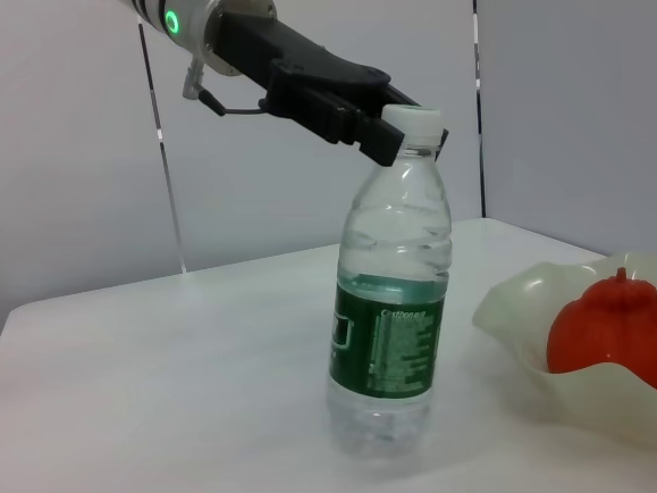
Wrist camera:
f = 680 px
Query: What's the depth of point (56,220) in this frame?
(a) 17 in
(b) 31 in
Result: (b)
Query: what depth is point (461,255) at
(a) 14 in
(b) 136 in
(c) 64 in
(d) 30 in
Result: (d)
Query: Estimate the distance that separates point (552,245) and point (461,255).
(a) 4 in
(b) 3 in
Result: (a)
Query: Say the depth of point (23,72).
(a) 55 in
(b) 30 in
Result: (b)
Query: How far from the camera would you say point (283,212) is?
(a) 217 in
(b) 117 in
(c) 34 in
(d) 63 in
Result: (c)
